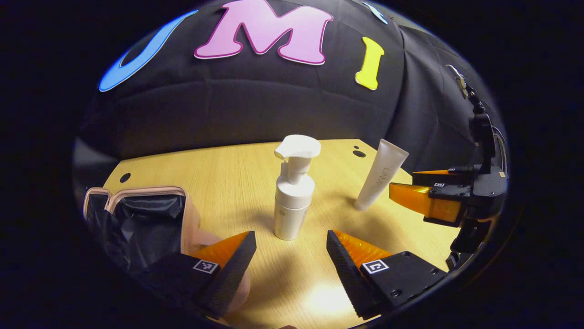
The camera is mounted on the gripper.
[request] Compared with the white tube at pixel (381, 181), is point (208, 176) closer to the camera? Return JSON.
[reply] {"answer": false}
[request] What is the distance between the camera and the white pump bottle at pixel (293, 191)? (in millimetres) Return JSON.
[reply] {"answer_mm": 137}
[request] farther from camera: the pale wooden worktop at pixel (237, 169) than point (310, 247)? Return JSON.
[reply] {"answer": true}
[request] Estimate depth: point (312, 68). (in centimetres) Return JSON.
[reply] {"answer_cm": 33.5}
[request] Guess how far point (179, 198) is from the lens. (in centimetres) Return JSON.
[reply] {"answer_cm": 18.3}
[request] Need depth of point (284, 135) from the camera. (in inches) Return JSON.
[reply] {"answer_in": 19.3}
